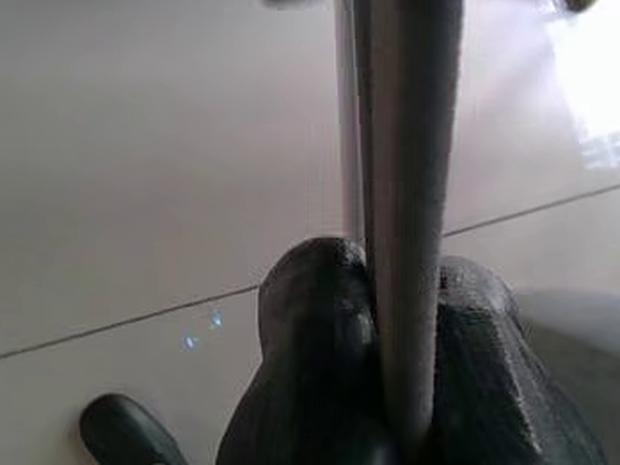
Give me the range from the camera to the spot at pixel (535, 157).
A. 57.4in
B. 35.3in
B
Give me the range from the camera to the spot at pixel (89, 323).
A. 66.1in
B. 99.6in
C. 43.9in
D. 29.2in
D
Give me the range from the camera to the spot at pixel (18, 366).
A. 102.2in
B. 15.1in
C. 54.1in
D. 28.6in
D
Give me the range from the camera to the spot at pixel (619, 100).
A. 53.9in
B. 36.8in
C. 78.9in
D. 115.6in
B
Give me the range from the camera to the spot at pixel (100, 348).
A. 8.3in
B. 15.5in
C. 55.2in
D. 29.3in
D
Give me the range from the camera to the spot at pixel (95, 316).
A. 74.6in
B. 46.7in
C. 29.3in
C
